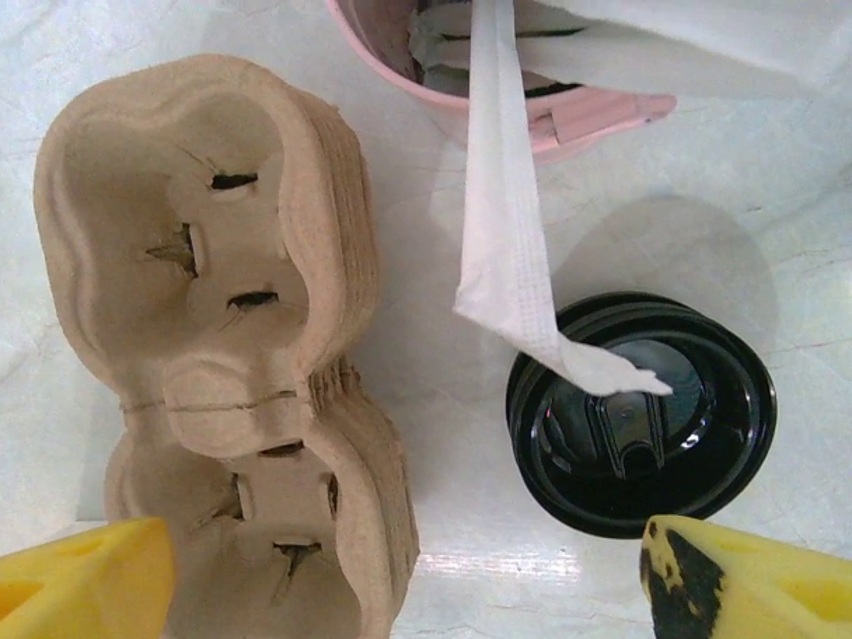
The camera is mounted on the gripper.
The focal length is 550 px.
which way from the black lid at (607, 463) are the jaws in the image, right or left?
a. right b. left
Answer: b
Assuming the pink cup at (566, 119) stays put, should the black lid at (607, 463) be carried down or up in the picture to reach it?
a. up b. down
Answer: a
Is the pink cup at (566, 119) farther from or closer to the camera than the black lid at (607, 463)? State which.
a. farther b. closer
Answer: b
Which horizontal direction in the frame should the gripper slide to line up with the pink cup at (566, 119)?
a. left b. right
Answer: b
